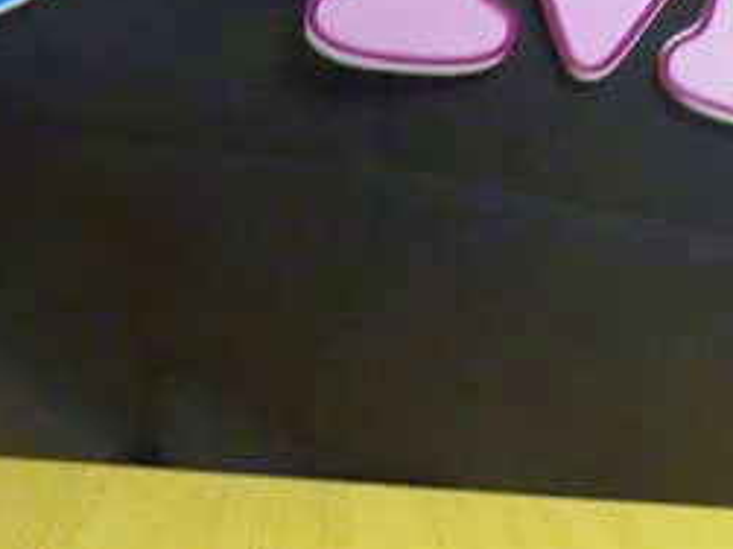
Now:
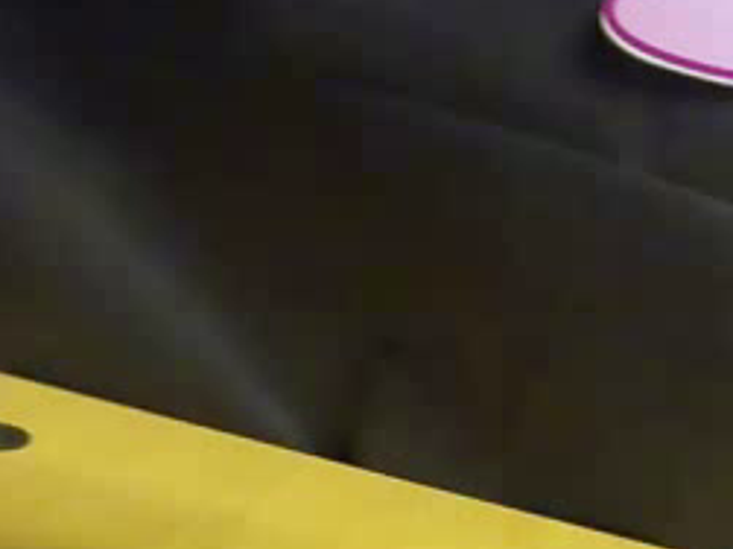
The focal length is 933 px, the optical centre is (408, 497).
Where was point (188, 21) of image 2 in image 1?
out of view
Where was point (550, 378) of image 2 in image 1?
[322, 368]
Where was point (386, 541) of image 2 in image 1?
out of view
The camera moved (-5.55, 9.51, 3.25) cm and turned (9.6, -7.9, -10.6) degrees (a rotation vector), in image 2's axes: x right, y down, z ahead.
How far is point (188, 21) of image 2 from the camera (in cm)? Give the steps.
Match in image 1: out of view, so can't triangulate
Estimated depth ≈ 49.4 cm
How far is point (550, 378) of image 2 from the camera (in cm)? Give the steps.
Match in image 1: (322, 368)
Lens distortion: too large to triangulate
Estimated depth ≈ 61.2 cm
